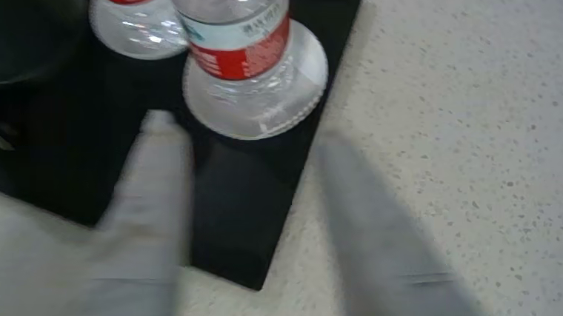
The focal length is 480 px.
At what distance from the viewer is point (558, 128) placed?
348mm

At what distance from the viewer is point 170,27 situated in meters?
0.360

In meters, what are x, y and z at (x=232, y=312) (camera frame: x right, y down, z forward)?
(-0.033, 0.103, 0.314)

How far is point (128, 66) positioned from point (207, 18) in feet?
0.477

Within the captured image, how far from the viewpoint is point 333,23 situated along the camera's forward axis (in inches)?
15.22

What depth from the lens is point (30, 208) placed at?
332 millimetres

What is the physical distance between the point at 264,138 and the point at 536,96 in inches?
7.41

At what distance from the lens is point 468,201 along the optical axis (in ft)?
1.091

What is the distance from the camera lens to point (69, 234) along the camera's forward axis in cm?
32.6

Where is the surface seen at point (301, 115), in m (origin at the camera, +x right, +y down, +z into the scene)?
(0.013, -0.031, 0.355)

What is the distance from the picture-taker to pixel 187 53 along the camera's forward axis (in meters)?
0.375

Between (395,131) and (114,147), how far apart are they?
8.10 inches

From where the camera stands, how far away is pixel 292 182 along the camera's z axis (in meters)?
0.340

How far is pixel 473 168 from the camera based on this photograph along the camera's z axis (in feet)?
1.117

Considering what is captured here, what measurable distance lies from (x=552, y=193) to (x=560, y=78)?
8.4 cm

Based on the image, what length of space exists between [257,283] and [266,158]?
0.089m

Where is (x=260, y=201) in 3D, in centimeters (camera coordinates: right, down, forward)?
(-1.6, 3.1, 33.7)

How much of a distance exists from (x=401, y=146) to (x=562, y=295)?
0.131 meters
